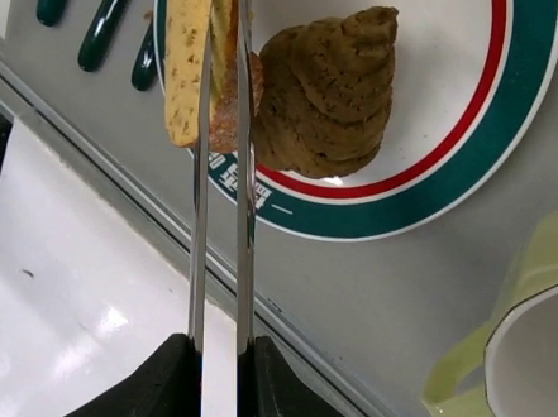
If you scatter-plot the objects' pixel coordinates on matplotlib's default y-up axes without inverting them, which of the pale green cup at (552, 349) or the yellow speckled bread slice at (190, 52) is plotted lower?
(A) the yellow speckled bread slice
(B) the pale green cup
-> (A)
A person facing the same way as the camera: which side of the yellow speckled bread slice at (190, 52) is the pale green cup at (552, 349) on for them, right or left?
(A) right
(B) left
-> (A)
Would the brown bun at (329, 87) have to move leftward in the image to sit directly above or below the pale green cup at (552, 349)?
(A) no
(B) yes
-> (A)
Suppose something hits the brown bun at (329, 87) on the side opposite the yellow speckled bread slice at (190, 52). Does the brown bun at (329, 87) move left or right in the image?
(A) right
(B) left
-> (B)
